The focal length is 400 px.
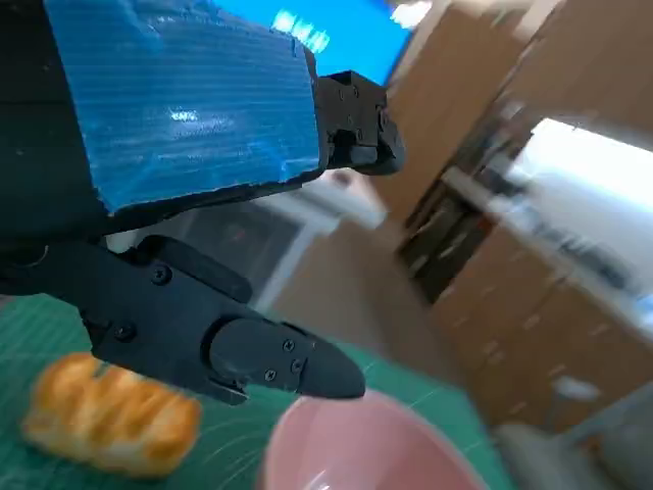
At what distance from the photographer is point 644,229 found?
78.86 inches

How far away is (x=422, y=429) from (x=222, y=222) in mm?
1320

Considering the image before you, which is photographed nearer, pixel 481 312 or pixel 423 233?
pixel 481 312

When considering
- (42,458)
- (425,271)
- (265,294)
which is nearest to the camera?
(42,458)

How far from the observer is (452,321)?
238.5 cm

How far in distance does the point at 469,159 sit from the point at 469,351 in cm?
179.4

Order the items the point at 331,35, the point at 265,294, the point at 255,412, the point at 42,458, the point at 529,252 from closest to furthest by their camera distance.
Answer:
1. the point at 42,458
2. the point at 255,412
3. the point at 331,35
4. the point at 265,294
5. the point at 529,252

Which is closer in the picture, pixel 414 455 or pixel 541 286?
pixel 414 455

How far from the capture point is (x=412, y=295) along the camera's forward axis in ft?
9.198

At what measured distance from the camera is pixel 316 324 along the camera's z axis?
1832 millimetres

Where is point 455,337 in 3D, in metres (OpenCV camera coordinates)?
(0.750, 0.518, 2.301)

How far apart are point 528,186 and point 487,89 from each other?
95.6 cm

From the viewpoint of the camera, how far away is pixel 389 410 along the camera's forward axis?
0.347 meters

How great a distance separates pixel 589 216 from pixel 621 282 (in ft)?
1.703

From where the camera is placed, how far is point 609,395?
4.849ft

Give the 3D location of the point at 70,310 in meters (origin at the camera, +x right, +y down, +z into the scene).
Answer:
(-0.231, 0.058, 0.360)

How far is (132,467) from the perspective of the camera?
26.5cm

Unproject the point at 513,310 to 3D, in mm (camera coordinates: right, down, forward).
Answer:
(959, 323, 2028)

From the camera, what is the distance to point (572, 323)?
5.659 feet

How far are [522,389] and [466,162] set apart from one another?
81.96 inches

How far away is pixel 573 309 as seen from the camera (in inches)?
68.74

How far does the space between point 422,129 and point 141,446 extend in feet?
11.902

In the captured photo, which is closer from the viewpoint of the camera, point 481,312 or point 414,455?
point 414,455
